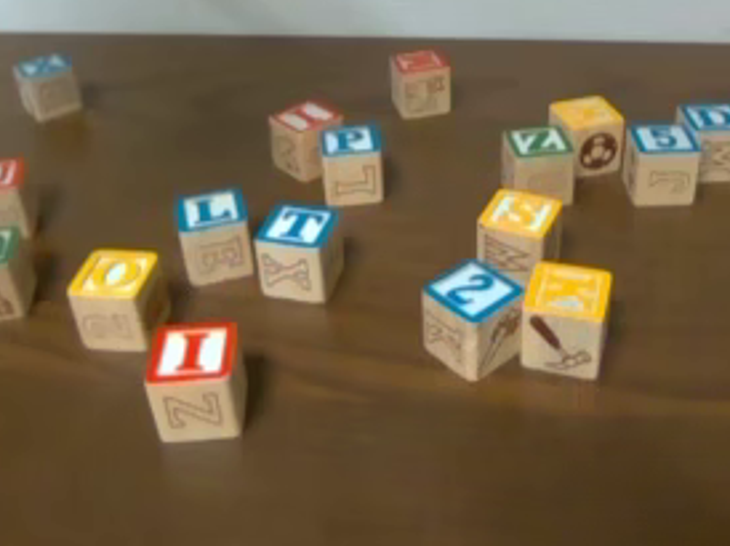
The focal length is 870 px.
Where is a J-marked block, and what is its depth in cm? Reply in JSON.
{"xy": [121, 302], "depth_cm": 34.1}
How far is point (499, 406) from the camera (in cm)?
32.2
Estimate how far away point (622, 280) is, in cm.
38.1
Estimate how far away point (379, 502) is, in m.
0.288
